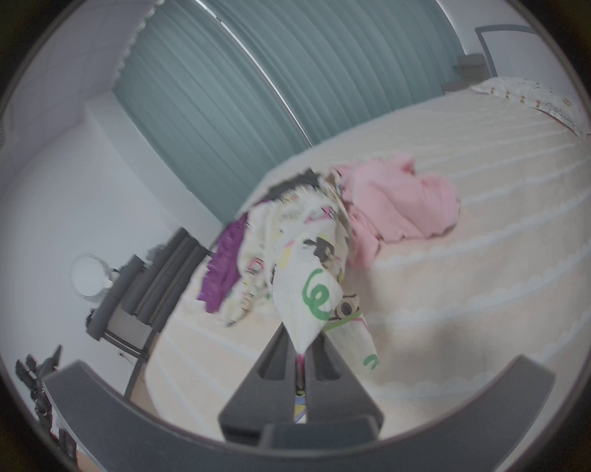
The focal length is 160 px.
Work out how far the spot at x=239, y=115 is from the camera's viewpoint.
=> The camera is 119.3 cm from the spot at x=239, y=115.
Okay, the spot at x=343, y=190 versus the spot at x=285, y=135: which one's closer to the camera?
=> That would be the spot at x=343, y=190.
Am I right that the spot at x=176, y=245 is closer to the camera than the spot at x=150, y=281, or not? Answer yes or no.
=> No.
In terms of distance to the camera, which is greater: the spot at x=414, y=218 or the spot at x=174, y=355?
=> The spot at x=174, y=355.
